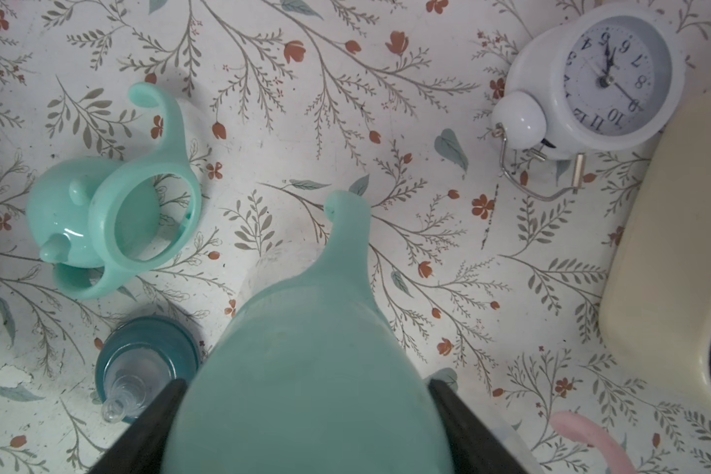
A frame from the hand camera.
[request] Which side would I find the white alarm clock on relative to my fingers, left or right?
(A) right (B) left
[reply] (A)
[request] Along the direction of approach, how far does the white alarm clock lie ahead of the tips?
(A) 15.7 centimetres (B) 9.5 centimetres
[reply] (A)
